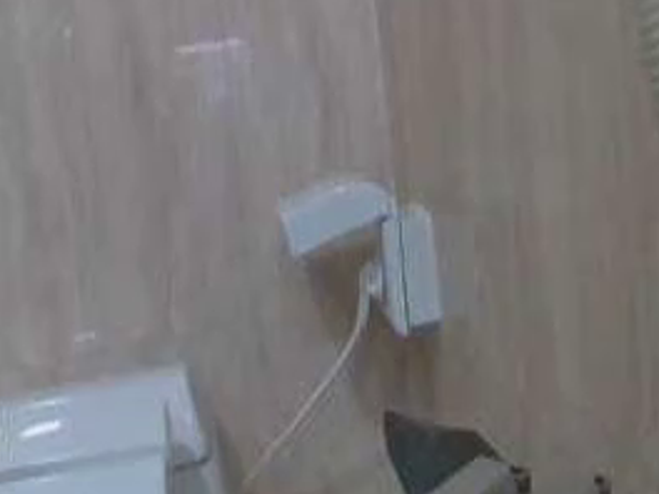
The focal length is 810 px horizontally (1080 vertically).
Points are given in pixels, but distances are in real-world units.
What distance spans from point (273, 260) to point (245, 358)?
0.306 feet

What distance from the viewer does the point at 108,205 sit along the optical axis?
36.68 inches

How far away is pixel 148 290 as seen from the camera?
94.6cm

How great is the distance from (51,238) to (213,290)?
199 mm

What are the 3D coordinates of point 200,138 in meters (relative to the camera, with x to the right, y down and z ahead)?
(-0.153, -0.097, 0.945)

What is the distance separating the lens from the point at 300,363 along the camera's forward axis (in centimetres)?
98.4

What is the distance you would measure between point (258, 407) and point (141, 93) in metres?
0.314

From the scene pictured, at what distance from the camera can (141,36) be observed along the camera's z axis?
0.923 metres

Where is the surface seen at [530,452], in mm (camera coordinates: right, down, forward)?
(150, 119, 680)

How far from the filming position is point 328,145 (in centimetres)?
97.0

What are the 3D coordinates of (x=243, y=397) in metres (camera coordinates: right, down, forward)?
(-0.106, 0.134, 0.974)

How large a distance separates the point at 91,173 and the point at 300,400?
32.1 centimetres

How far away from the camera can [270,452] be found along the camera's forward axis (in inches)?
38.61

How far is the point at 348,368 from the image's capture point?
988 millimetres

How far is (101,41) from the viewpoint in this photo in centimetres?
91.5

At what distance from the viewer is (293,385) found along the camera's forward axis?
98.4cm
